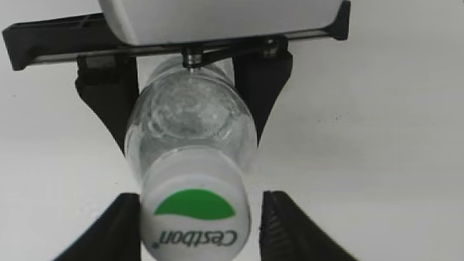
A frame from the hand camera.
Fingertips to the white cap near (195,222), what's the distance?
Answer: 0.011 m
